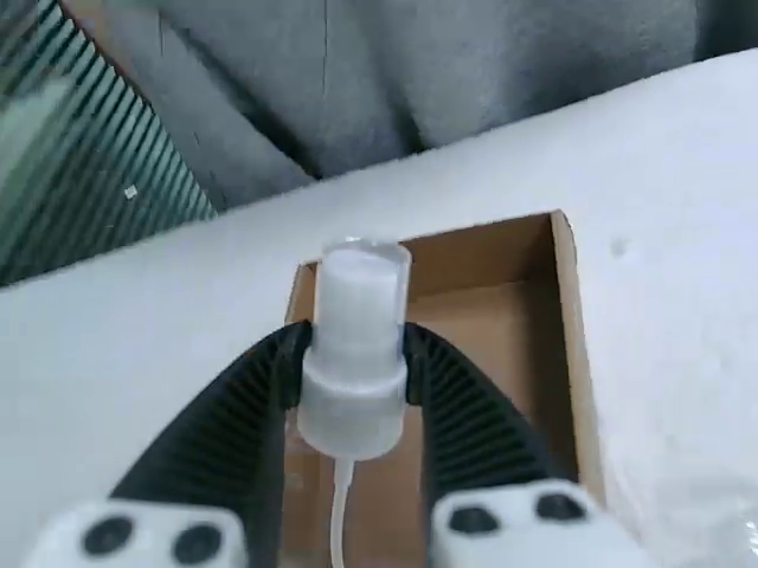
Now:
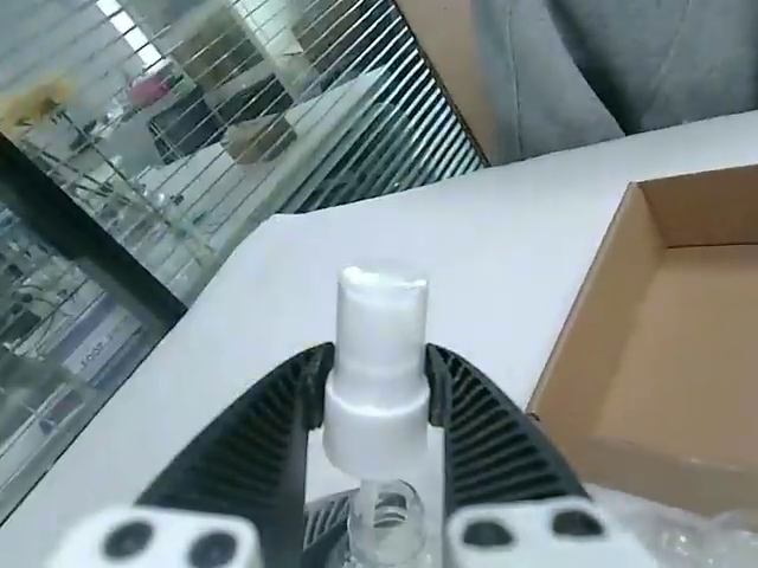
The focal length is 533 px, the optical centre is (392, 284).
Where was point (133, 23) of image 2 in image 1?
out of view
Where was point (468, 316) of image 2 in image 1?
hidden
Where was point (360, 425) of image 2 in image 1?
moved
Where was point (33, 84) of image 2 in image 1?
out of view
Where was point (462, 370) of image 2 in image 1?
on the gripper
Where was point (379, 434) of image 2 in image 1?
moved
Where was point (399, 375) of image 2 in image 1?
moved
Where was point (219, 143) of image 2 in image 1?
out of view
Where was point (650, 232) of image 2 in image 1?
hidden
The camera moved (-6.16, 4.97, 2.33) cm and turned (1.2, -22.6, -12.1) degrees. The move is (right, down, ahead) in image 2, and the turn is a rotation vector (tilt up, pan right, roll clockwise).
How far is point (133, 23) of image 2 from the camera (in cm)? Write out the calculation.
Same point in image 1: out of view, so can't triangulate
Depth ≈ 69.4 cm
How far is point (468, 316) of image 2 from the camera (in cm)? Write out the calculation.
Same point in image 1: hidden, so can't triangulate
Depth ≈ 37.8 cm
